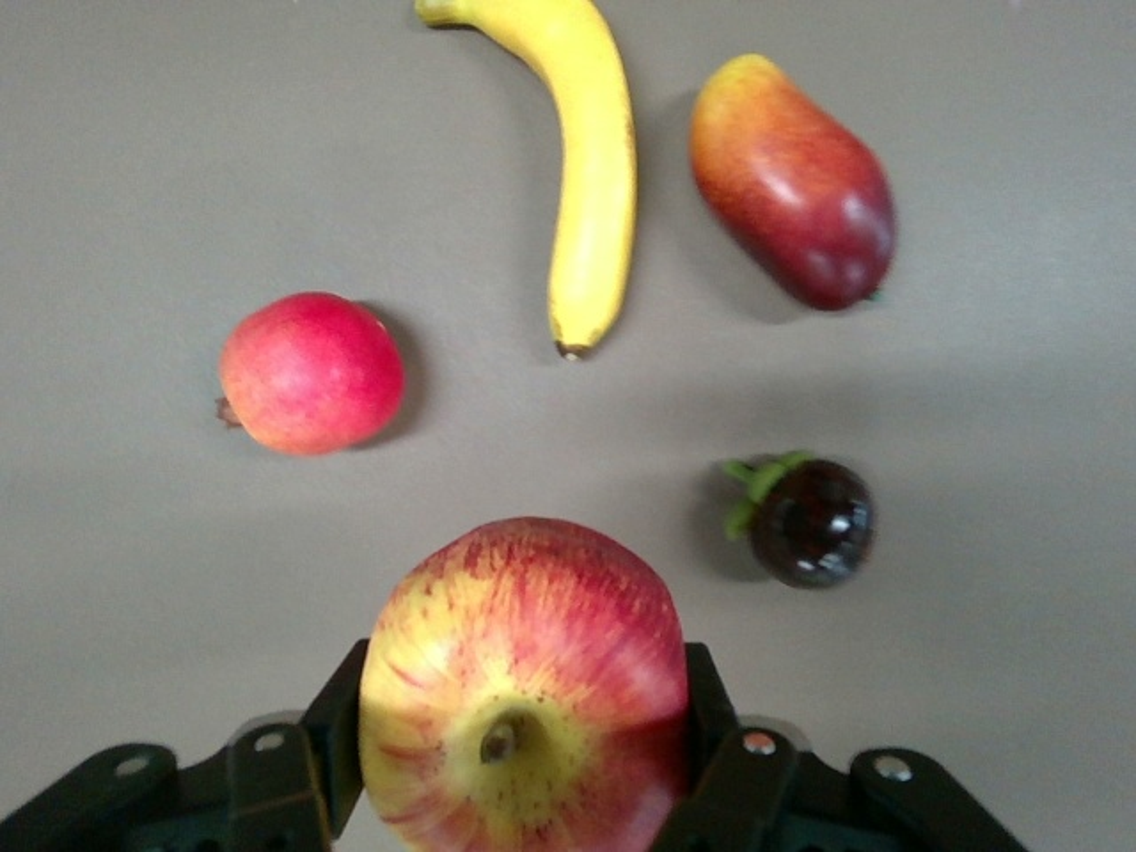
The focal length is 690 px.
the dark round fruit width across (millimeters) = 58
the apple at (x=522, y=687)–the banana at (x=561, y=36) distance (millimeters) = 290
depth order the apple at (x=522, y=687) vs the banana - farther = banana
